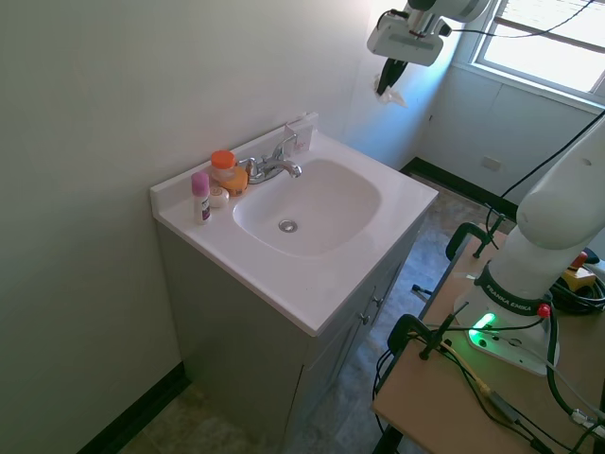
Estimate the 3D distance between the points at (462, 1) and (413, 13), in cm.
13.0
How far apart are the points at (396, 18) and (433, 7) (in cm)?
13.4
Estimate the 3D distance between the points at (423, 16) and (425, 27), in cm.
2.6
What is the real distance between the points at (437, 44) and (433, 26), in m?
0.078
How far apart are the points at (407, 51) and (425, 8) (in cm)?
17.7
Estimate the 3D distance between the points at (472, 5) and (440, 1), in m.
0.072
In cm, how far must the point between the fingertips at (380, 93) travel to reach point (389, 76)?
5.5
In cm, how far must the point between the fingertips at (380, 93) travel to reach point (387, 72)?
6.1
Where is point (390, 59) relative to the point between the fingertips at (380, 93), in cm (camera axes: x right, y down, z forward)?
0.9, -5.6, -7.6
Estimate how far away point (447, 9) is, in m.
0.720
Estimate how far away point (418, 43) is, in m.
0.886
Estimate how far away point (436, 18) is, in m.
0.819
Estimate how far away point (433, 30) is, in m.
0.844
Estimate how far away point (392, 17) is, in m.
0.825
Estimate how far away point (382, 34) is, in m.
0.831
